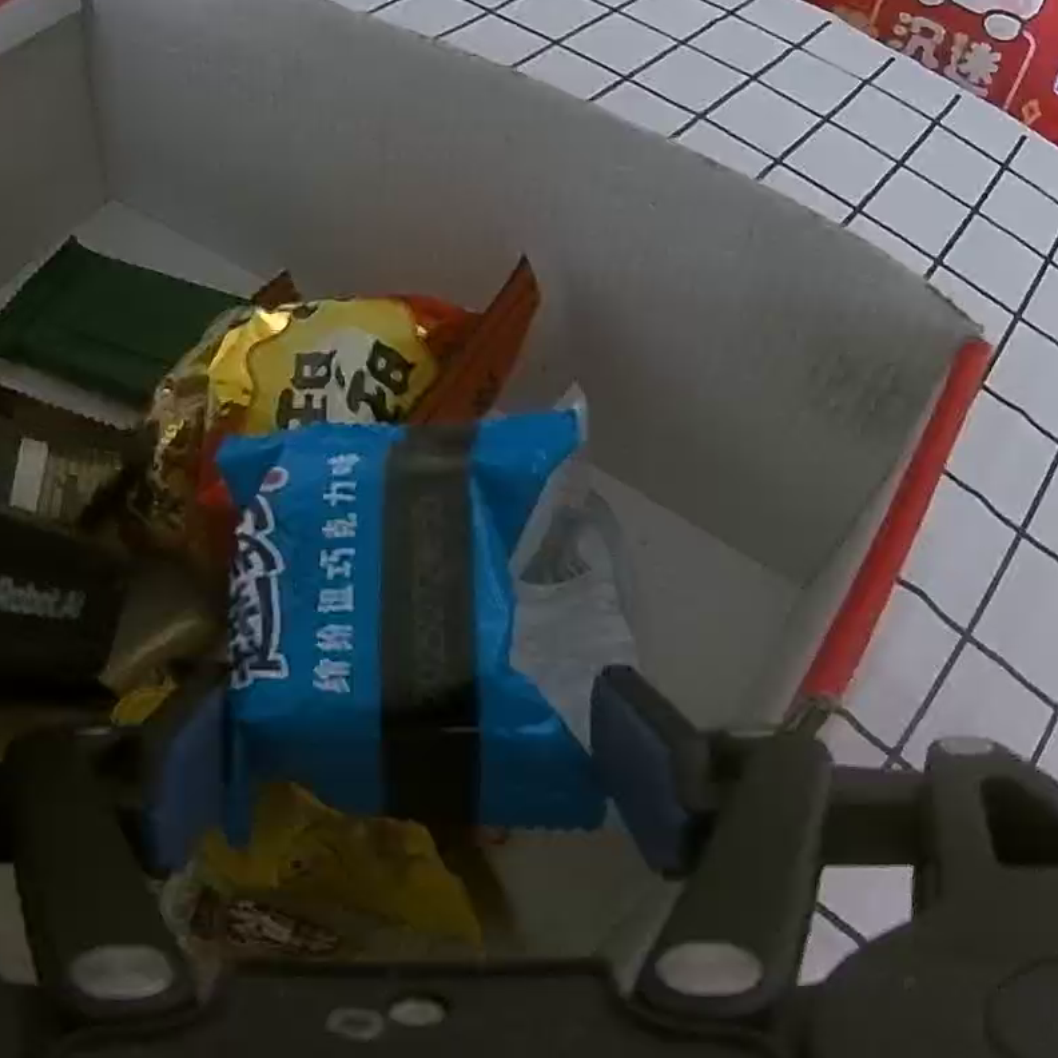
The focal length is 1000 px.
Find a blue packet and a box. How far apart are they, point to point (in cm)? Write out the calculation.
Blue packet: pixel (370, 685), depth: about 12.9 cm
Box: pixel (778, 384), depth: about 22.1 cm
Offset in the image plane: about 10.1 cm
Depth offset = 22.1 - 12.9 = 9.2 cm
Straight-line distance = sqrt(offset in the image plane^2 + depth offset^2) = sqrt(10.1^2 + 9.2^2) = 13.7 cm
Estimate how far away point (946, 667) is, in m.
0.250
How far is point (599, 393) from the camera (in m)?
0.261
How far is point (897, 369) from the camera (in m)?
0.196
